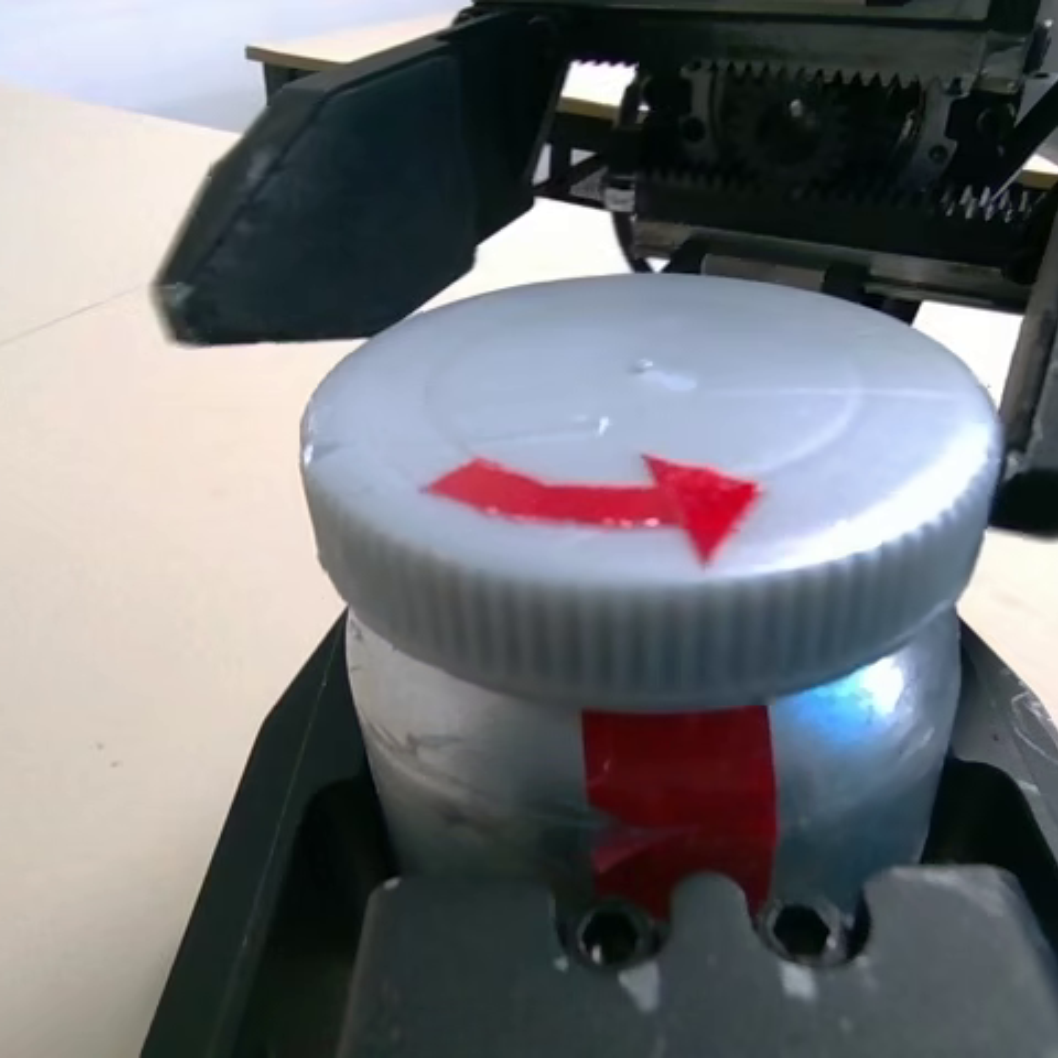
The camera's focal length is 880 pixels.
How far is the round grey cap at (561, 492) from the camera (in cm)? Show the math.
True span ≈ 5.9 cm
Edge pixels: (307, 492), (990, 492)
Apparent span = 990 - 307 = 683 px
Depth = focal length · true span / apparent span = 880 · 5.9 / 683 = 7.6 cm
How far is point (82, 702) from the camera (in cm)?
26.4
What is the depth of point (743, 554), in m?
0.064
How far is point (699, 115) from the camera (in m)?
0.146
